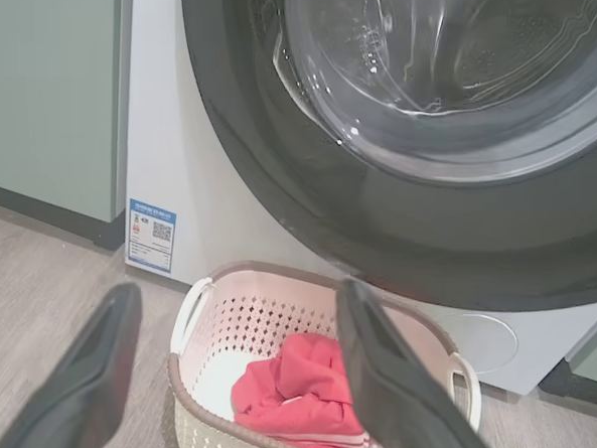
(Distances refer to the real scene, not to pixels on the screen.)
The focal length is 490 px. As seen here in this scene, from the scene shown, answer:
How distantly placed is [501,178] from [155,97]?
0.386 metres

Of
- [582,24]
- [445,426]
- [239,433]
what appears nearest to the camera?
[445,426]

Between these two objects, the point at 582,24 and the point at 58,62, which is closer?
the point at 582,24

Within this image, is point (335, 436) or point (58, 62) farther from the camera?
point (58, 62)

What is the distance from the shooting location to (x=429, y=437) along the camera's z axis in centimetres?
6.7

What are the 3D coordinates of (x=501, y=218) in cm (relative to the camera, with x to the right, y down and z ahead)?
(20.4, -0.4, 51.7)

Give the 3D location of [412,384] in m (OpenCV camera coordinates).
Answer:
(0.018, 0.025, 0.076)

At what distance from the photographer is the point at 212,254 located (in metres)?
0.684

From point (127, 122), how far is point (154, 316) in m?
0.279

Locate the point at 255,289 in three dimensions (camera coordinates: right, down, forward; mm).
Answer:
(-55, 83, 619)

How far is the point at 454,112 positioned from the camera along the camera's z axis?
544 mm

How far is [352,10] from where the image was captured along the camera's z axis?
20.64 inches

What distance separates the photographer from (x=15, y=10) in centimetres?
56.7

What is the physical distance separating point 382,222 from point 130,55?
34.2 cm

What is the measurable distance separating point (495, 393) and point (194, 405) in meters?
0.516

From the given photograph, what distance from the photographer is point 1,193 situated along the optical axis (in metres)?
0.764

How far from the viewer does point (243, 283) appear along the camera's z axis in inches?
24.00

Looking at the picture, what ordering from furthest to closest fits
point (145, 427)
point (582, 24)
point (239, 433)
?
point (145, 427) → point (582, 24) → point (239, 433)

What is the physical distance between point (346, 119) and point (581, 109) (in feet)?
0.728

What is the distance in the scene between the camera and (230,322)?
63.2cm

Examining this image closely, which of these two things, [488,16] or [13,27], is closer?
[488,16]

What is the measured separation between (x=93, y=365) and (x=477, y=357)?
686 mm

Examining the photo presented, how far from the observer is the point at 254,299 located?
626 mm
